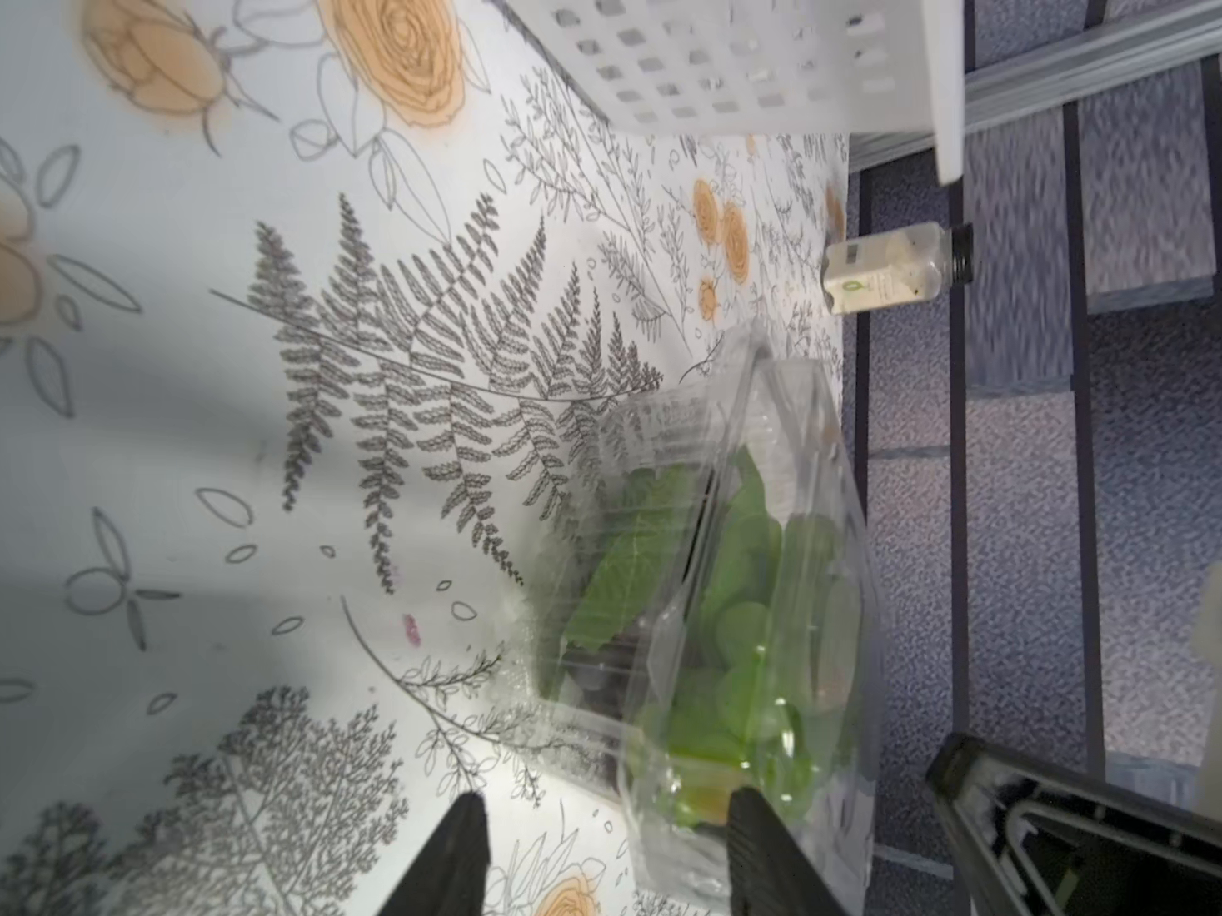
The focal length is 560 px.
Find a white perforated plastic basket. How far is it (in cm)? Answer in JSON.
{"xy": [705, 67], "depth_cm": 15.1}
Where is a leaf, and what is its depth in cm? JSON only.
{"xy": [45, 365], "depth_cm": 7.9}
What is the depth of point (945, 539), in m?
0.530
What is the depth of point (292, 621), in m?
0.107
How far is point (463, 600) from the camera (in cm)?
14.3
